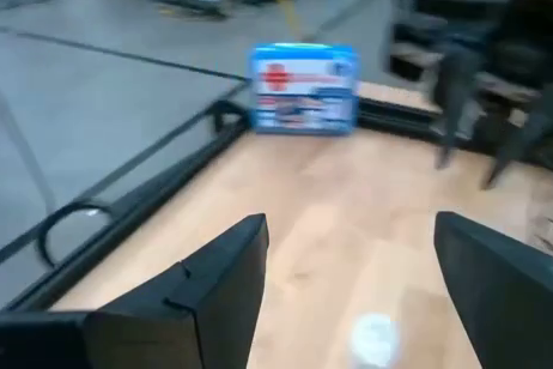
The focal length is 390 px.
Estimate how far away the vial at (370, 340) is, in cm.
28.9
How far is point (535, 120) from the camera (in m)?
0.242
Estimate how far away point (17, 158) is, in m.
2.066
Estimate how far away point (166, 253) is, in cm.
42.0
